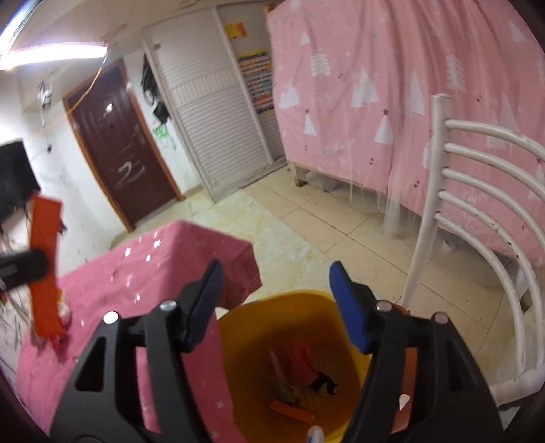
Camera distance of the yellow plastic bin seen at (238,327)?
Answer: The depth is 27.7 cm.
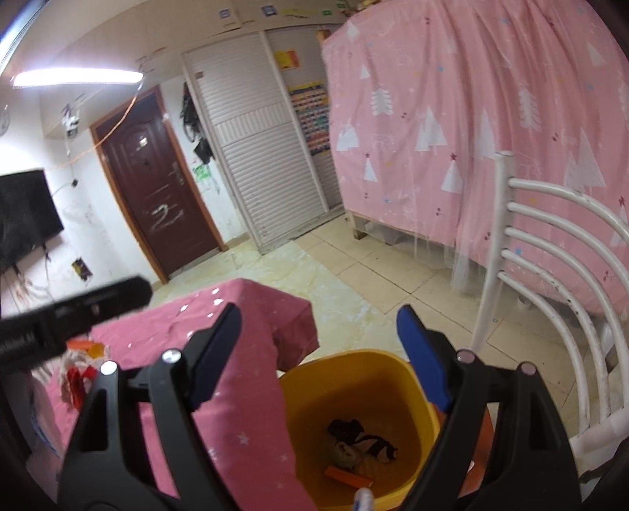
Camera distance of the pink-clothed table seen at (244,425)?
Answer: The depth is 16.4 cm.
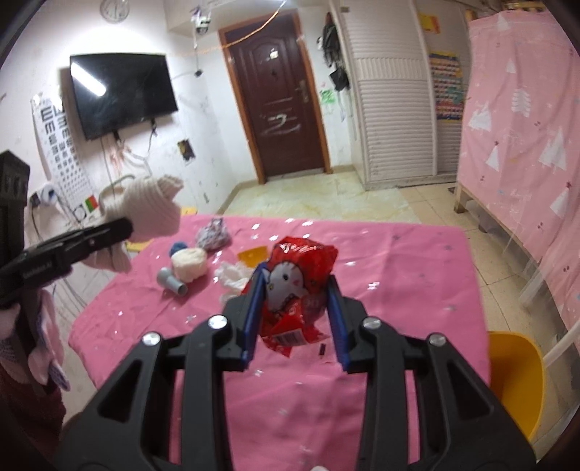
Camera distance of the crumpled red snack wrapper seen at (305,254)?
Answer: The depth is 10.9 cm.
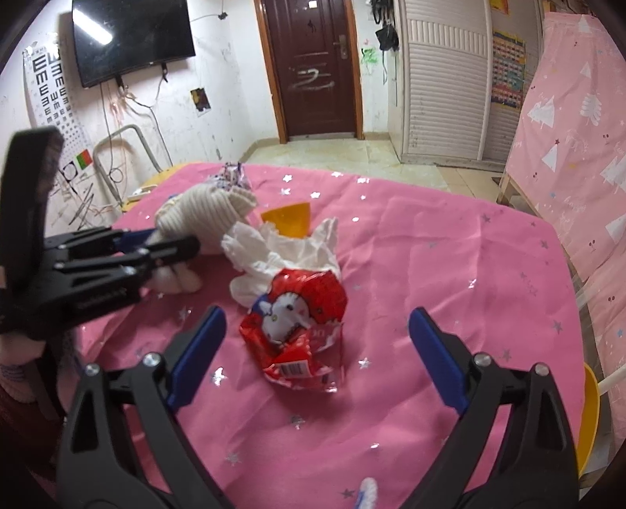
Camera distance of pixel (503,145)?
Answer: The depth is 152.6 cm.
